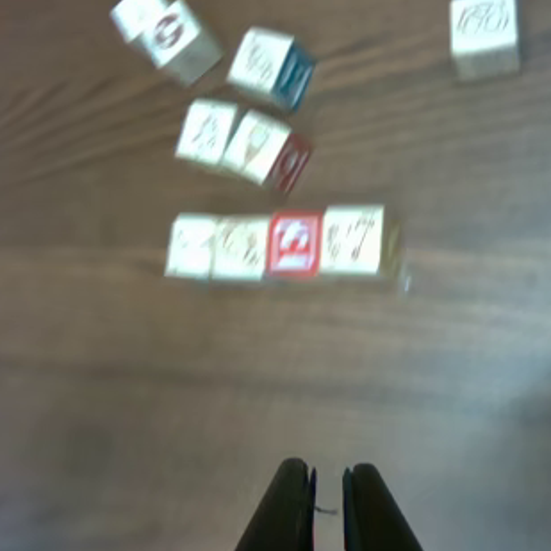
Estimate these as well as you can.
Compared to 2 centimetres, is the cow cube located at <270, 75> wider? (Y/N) Y
